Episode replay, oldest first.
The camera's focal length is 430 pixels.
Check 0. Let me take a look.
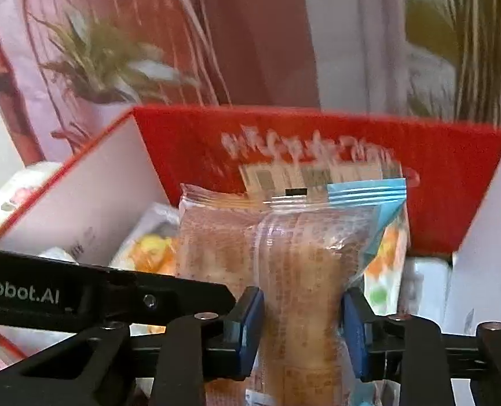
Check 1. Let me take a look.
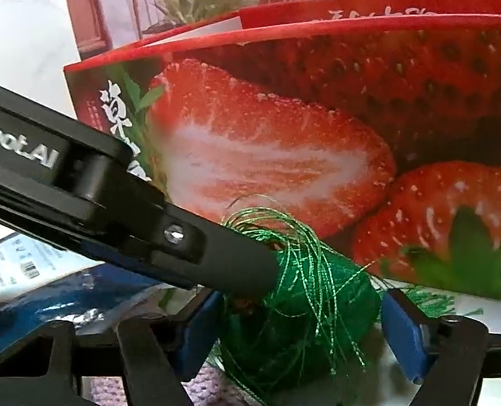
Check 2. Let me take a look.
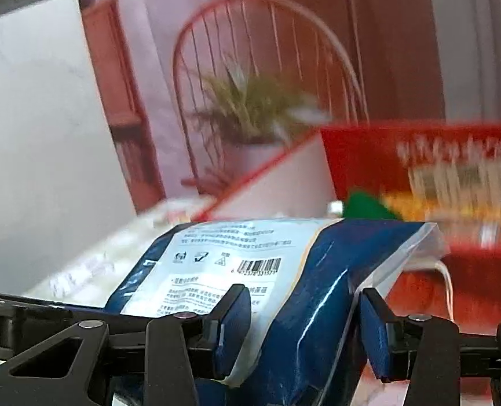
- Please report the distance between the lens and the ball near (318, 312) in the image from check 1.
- 13 centimetres
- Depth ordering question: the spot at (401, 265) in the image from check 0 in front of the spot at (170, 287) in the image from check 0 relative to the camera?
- no
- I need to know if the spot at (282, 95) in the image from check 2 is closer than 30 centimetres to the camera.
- no
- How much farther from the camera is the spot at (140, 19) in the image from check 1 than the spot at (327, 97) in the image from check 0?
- 33 centimetres
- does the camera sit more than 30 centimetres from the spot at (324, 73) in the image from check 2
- yes
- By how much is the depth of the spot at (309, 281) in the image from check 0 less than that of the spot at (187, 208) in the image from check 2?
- 56 centimetres
